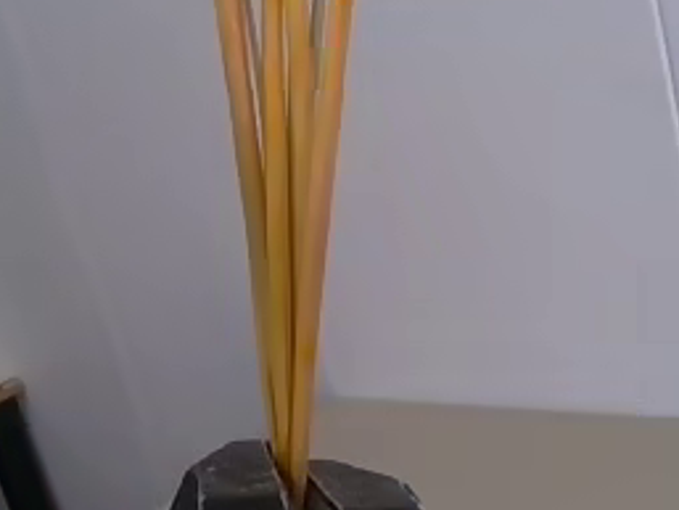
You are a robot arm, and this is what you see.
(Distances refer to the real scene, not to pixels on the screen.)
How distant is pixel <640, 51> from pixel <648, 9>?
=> about 0.026 m
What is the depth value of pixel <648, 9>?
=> about 0.700 m
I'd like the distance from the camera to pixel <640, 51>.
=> about 0.712 m
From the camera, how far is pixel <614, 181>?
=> about 0.753 m
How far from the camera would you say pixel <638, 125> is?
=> about 0.729 m
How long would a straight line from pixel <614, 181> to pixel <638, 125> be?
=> about 0.042 m
